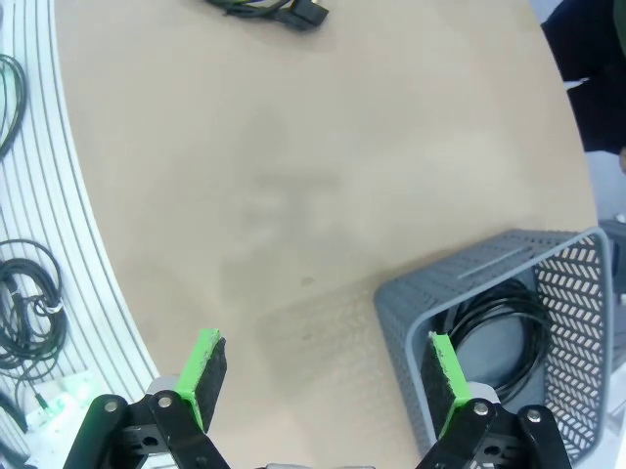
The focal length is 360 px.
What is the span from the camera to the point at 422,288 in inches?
11.64

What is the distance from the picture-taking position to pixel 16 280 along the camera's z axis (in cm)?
43.6

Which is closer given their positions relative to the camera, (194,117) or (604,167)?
(194,117)

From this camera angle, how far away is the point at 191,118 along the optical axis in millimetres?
321

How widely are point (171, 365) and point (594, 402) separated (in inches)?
19.38

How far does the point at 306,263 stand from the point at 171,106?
0.209 metres

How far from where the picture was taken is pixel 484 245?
34.6cm

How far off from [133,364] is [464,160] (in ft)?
1.742

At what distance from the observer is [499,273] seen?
0.248 m

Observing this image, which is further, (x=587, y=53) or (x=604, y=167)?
(x=604, y=167)

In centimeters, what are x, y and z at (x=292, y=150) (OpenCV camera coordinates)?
(-2.3, -8.7, 33.5)

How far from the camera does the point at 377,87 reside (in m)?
0.337

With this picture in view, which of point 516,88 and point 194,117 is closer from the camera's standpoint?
point 194,117

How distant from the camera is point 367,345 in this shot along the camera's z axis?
1.193 ft

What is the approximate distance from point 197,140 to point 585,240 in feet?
1.289

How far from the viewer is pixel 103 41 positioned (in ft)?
0.978

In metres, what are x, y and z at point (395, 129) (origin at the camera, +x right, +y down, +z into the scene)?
(0.079, -0.113, 0.344)
